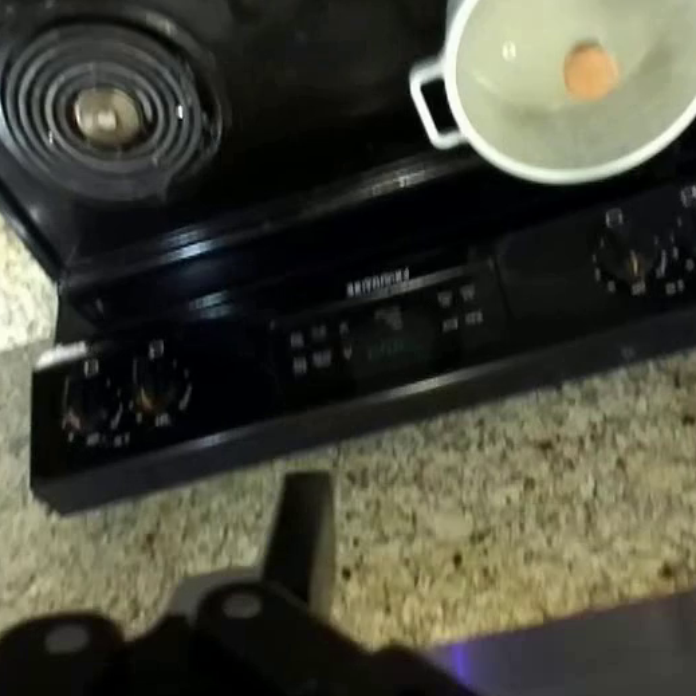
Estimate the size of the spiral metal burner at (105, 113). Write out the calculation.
Real size ≈ 19.2 cm
Endpoints: (44, 28), (164, 195)
Size in pixels = √((164 - 44)² + (195 - 28)²) = 206 px
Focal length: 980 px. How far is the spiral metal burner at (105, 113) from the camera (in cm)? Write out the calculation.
Distance = focal length · real size / size in pixels = 980 · 19.2 / 206 = 91.3 cm
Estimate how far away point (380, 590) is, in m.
0.880
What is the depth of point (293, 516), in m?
0.139
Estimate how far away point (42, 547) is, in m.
1.011
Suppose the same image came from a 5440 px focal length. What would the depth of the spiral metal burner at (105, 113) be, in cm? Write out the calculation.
Distance = focal length · real size / size in pixels = 5440 · 19.2 / 206 = 507.0 cm
